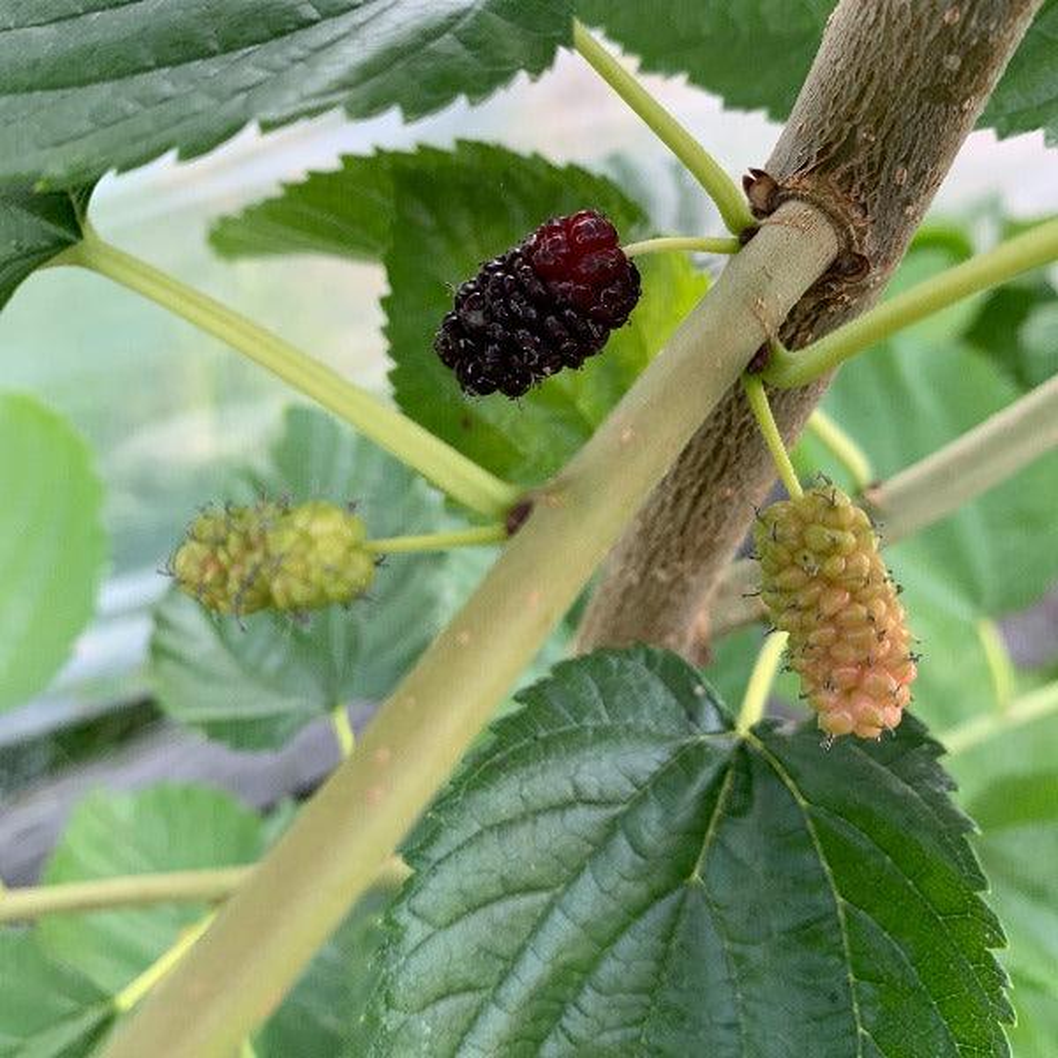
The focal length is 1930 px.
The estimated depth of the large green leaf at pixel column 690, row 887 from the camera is 8.2 inches.
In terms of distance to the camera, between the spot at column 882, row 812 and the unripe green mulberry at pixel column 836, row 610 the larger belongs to the spot at column 882, row 812.
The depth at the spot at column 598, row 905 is 8.0 inches.
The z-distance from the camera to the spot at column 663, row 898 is 8.1 inches.
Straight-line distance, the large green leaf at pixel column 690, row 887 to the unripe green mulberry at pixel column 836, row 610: 1.6 inches.
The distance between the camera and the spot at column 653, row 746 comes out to 8.6 inches.
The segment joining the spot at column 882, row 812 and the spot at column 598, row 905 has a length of 1.3 inches.
